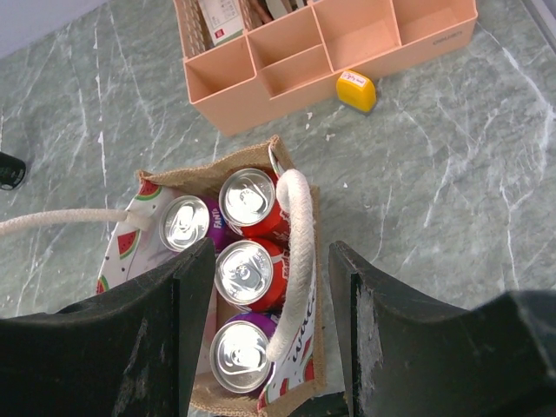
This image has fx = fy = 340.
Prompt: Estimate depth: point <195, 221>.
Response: Close to 0.315m.

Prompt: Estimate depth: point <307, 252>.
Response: Close to 0.148m.

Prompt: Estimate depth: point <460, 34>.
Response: Close to 0.378m.

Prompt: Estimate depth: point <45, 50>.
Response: Close to 0.642m.

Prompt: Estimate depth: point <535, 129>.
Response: Close to 0.355m.

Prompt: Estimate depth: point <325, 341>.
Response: Close to 0.364m.

